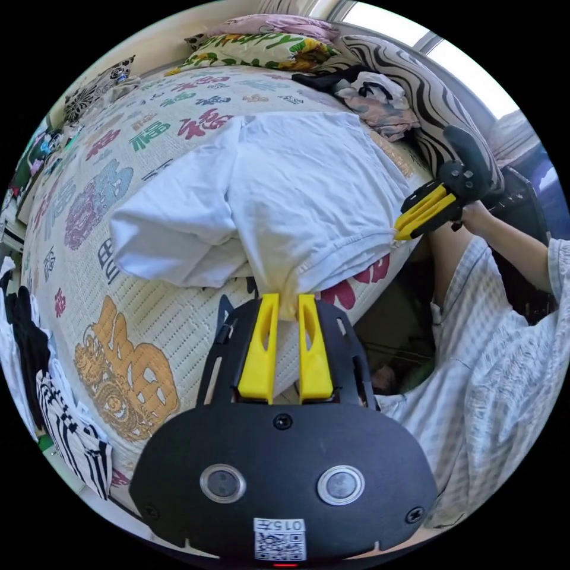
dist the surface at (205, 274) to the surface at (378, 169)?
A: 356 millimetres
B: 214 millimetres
A
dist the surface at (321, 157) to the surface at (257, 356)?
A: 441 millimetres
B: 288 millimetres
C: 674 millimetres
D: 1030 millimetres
B
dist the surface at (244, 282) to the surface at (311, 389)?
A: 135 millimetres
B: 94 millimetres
A
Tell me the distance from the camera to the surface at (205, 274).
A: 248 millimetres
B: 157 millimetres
B
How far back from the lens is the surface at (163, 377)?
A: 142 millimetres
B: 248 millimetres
A
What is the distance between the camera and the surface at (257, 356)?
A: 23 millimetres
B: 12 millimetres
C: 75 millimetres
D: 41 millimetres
C
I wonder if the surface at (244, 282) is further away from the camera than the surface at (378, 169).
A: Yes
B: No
B
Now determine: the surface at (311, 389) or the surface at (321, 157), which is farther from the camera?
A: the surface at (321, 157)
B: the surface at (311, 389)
A
